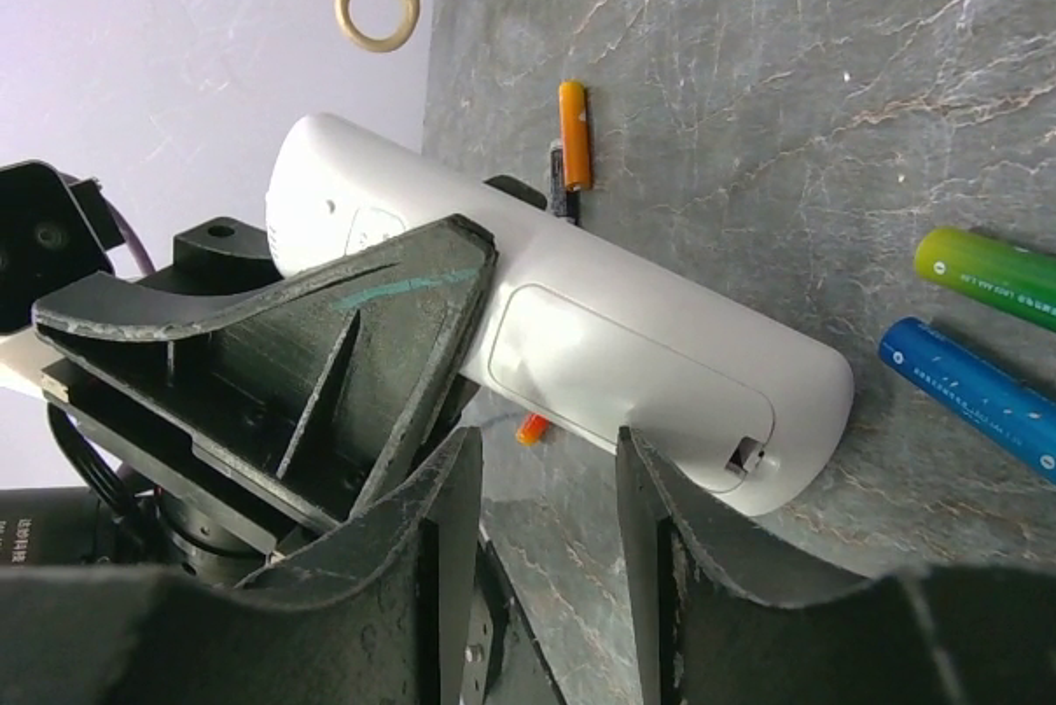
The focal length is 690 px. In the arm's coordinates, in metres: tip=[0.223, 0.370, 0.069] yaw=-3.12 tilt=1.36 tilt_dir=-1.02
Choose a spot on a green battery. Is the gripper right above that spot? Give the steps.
Green battery: pixel (1051, 293)
Going straight down, the gripper lands at: (579, 443)
Error right in the image ≈ 0.077 m
Error up in the image ≈ 0.021 m
Image right, in the arm's axes = (cos(yaw), sin(yaw)) = (cos(-3.12), sin(-3.12)) = (-1.000, -0.022)
Image up, in the arm's axes = (-sin(yaw), cos(yaw)) = (0.022, -1.000)
Move = error right · image right + error up · image up = 0.077 · (-1.000, -0.022) + 0.021 · (0.022, -1.000) = (-0.077, -0.023) m
Target = tip + move = (0.223, 0.370) + (-0.077, -0.023) = (0.146, 0.347) m
Length of the move = √((-0.077)² + (-0.023)²) = 0.080 m
Lined up (within 0.02 m)? 0.080 ≥ 0.02, so no
